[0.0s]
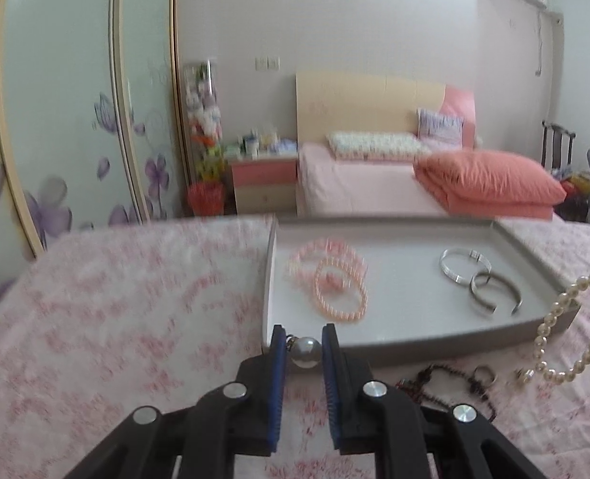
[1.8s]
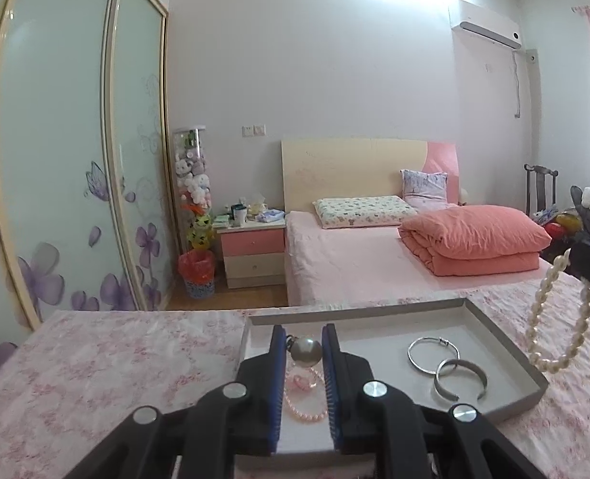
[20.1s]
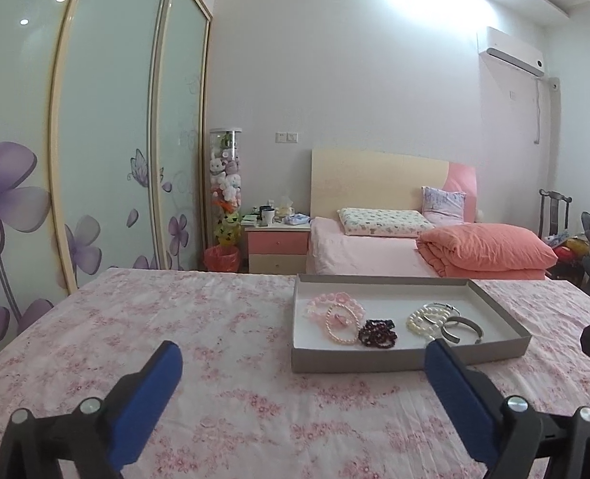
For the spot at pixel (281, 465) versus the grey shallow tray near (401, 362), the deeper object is the grey shallow tray near (401, 362).
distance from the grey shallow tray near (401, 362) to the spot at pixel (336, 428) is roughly 11 centimetres
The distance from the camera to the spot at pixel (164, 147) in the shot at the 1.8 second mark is 197 centimetres.
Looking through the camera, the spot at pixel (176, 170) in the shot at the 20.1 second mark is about 176 centimetres away.
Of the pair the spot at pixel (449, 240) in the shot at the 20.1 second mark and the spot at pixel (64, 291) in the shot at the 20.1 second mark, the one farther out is the spot at pixel (449, 240) in the shot at the 20.1 second mark.
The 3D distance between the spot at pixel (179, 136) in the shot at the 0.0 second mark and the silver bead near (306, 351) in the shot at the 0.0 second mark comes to 222 centimetres.
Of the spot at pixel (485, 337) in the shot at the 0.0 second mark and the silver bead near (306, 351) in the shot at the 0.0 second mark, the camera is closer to the silver bead near (306, 351) in the shot at the 0.0 second mark.
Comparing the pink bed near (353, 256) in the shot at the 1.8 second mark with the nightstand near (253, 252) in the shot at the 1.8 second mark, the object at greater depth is the nightstand.
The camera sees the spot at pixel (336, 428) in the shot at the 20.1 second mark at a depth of 22 centimetres.
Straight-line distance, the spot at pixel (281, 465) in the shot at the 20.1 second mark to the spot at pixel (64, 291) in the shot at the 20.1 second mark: 93 centimetres.
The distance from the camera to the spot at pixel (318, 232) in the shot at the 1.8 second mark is 175 centimetres.
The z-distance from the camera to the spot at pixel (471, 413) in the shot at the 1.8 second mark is 6 centimetres.
